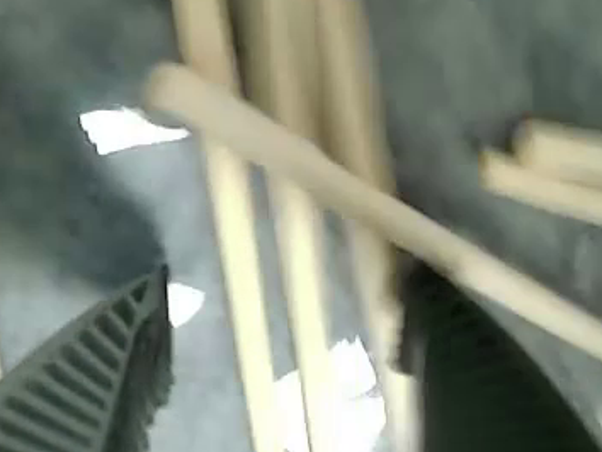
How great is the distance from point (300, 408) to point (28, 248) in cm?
6.1

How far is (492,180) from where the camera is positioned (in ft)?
0.381

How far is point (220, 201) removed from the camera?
108 mm

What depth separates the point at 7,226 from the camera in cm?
10.2

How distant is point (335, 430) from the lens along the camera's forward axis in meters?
0.149

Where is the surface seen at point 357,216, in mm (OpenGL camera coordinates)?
(8, 1, -113)

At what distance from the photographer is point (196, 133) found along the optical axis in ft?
0.329

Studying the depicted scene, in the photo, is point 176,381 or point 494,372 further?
point 176,381

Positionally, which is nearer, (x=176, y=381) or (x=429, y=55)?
(x=429, y=55)

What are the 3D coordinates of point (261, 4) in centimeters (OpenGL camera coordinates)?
(-0.5, 2.7, -9.1)

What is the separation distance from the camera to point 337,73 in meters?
0.099

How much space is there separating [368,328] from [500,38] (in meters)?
0.054

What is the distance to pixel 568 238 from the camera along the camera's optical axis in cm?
13.1

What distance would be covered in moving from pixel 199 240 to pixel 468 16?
48 millimetres

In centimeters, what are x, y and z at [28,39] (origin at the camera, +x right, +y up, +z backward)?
(-3.2, 2.2, -8.6)

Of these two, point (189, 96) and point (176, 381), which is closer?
point (189, 96)

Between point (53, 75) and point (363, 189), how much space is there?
4.6cm

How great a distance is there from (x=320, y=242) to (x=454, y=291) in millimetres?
22

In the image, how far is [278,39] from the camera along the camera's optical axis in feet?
0.307

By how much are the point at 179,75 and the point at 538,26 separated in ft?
0.157

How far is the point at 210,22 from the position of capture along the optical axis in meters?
0.090
